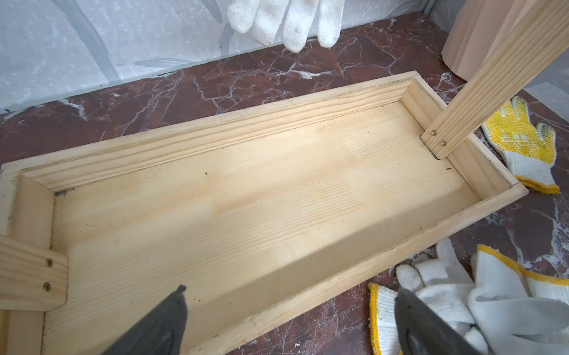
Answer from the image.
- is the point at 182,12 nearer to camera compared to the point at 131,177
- nope
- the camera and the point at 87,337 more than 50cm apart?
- nope
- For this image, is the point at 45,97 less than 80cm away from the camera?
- yep
